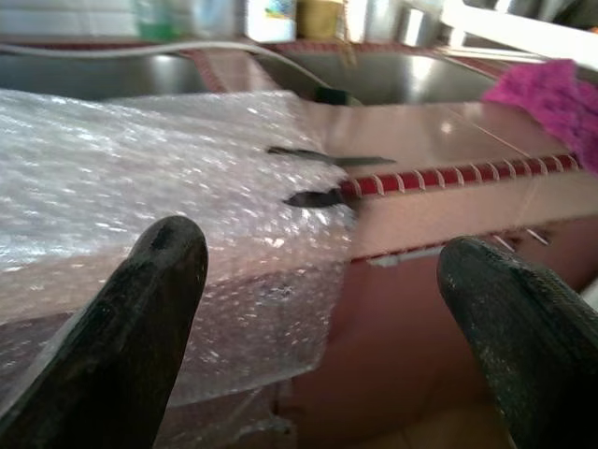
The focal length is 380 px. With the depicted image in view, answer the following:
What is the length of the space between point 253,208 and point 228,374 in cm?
21.3

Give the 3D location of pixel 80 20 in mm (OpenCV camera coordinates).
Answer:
(-374, -345, 628)

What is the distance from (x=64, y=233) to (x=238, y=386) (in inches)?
10.35

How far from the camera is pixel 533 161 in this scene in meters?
0.35

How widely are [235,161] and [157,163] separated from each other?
0.178ft

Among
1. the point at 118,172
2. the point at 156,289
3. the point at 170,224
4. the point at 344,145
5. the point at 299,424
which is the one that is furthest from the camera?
the point at 299,424

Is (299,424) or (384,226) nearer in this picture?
(384,226)

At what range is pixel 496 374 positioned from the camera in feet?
0.25

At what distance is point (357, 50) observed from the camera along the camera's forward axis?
2.401 ft

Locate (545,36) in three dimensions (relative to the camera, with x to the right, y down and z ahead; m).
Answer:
(0.371, -0.288, 0.568)

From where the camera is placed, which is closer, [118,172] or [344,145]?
[118,172]

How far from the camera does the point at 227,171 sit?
26.5 cm

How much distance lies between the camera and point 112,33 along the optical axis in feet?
2.14

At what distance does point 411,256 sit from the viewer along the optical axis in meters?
0.44

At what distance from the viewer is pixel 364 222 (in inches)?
11.81

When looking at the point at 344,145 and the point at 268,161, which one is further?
the point at 344,145

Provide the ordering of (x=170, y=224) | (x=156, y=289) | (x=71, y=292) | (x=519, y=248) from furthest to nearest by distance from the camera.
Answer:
(x=519, y=248)
(x=71, y=292)
(x=170, y=224)
(x=156, y=289)

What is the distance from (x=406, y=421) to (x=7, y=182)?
2.827ft

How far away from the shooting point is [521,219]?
1.230 ft

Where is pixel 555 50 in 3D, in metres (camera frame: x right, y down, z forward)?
(0.379, -0.259, 0.556)

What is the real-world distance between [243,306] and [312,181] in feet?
0.39

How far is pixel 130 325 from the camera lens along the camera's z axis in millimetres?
62

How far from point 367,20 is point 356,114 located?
423 millimetres
